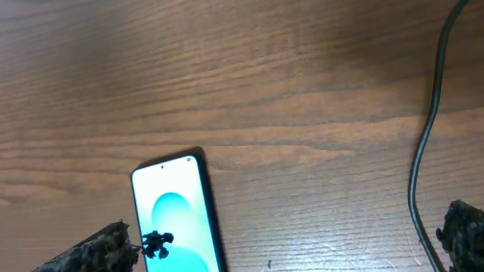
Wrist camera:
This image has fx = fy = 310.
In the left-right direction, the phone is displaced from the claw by 92mm to the left.
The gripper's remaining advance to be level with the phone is 154mm.
